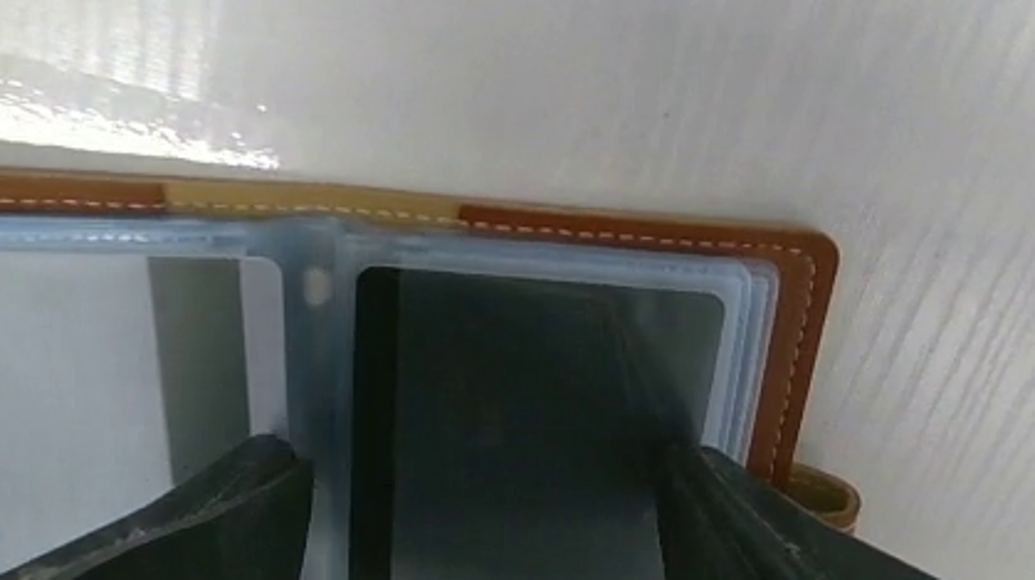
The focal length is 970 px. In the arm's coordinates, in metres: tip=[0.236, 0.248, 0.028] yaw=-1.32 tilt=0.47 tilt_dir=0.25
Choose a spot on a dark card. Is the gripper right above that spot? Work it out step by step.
Dark card: at (505, 573)
Going straight down, the gripper lands at: (482, 455)
Error right in the picture ≈ 0.004 m
Error up in the picture ≈ -0.023 m
Picture right, in the arm's axes = (cos(yaw), sin(yaw)) = (cos(-1.32), sin(-1.32)) = (0.248, -0.969)
Picture up, in the arm's axes = (-sin(yaw), cos(yaw)) = (0.969, 0.248)
Move = error right × picture right + error up × picture up = 0.004 × (0.248, -0.969) + (-0.023) × (0.969, 0.248) = (-0.021, -0.010) m
Target = tip + move = (0.236, 0.248) + (-0.021, -0.010) = (0.215, 0.238) m
Length of the move = √((-0.021)² + (-0.010)²) = 0.023 m
Lined up (within 0.02 m)? 0.023 ≥ 0.02, so no
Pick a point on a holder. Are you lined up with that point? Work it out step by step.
Holder: at (801, 351)
Going straight down, the gripper lands at: (482, 455)
Error right in the picture ≈ 0.052 m
Error up in the picture ≈ 0.016 m
Picture right, in the arm's axes = (cos(yaw), sin(yaw)) = (cos(-1.32), sin(-1.32)) = (0.248, -0.969)
Picture up, in the arm's axes = (-sin(yaw), cos(yaw)) = (0.969, 0.248)
Move = error right × picture right + error up × picture up = 0.052 × (0.248, -0.969) + 0.016 × (0.969, 0.248) = (0.028, -0.046) m
Target = tip + move = (0.236, 0.248) + (0.028, -0.046) = (0.264, 0.202) m
Length of the move = √(0.028² + (-0.046)²) = 0.054 m
Lined up (within 0.02 m)? 0.054 ≥ 0.02, so no
